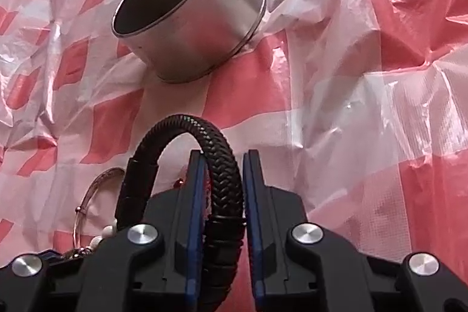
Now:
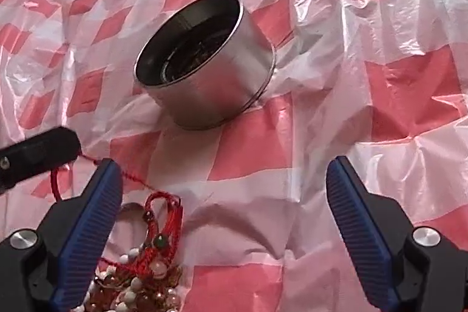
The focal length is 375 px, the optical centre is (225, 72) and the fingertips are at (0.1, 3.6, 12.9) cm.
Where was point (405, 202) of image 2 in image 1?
[430, 130]
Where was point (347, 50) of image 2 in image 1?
out of view
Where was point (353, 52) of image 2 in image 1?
out of view
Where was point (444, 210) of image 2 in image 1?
out of view
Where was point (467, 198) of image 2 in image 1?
out of view
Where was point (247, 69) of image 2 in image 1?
[234, 9]
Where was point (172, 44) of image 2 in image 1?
out of view
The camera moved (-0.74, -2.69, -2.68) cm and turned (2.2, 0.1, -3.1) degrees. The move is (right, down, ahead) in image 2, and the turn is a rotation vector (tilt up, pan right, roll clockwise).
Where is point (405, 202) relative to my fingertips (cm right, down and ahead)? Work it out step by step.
In image 1: (430, 130)
Lens distortion: too large to triangulate
Depth ≈ 13.9 cm
Right of the camera ≈ 7.7 cm
Down from the camera ≈ 5.5 cm
From the fingertips = (right, down, depth) - fingertips = (7.7, 5.5, 13.9) - (0.1, 3.6, 12.9) = (7.6, 1.9, 1.0) cm
Between the fingers? no
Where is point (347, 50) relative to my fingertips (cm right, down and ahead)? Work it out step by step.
In image 1: out of view, so can't triangulate
Depth ≈ 21.3 cm
Right of the camera ≈ 7.2 cm
Down from the camera ≈ -1.3 cm
From the fingertips = (right, down, depth) - fingertips = (7.2, -1.3, 21.3) - (0.1, 3.6, 12.9) = (7.1, -4.9, 8.4) cm
Between the fingers? no
